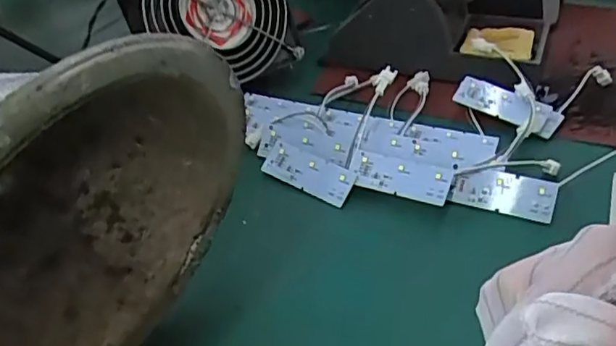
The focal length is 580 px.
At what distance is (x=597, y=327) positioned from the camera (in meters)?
0.15

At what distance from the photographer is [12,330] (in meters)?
0.25

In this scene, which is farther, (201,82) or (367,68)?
(367,68)

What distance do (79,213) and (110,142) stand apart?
0.04m

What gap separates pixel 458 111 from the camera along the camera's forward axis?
42.8 cm

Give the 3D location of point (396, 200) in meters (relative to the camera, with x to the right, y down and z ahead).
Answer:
(0.054, 0.017, 0.357)

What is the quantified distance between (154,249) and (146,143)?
2.20 inches

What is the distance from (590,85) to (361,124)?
0.18m

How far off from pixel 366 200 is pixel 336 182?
0.87 inches

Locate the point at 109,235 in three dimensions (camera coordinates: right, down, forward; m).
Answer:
(-0.100, 0.032, 0.291)

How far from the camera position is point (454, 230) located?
0.35 metres

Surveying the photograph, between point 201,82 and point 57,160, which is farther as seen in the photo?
point 57,160

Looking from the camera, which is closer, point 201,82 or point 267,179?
point 201,82

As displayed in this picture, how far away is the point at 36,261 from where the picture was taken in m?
0.28

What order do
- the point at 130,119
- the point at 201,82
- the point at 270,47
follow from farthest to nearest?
1. the point at 270,47
2. the point at 130,119
3. the point at 201,82

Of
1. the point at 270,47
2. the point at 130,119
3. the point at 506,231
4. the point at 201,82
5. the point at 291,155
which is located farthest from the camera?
the point at 270,47

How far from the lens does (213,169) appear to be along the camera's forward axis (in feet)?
0.92

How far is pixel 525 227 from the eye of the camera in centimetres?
34.4

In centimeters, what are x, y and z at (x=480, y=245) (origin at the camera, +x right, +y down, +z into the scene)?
(10.5, 4.4, 35.3)

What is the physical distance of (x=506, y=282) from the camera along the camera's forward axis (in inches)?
7.90

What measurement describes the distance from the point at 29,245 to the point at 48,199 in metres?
0.02

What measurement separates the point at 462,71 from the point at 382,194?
0.16 metres

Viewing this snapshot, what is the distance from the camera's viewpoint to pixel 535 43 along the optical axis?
498mm
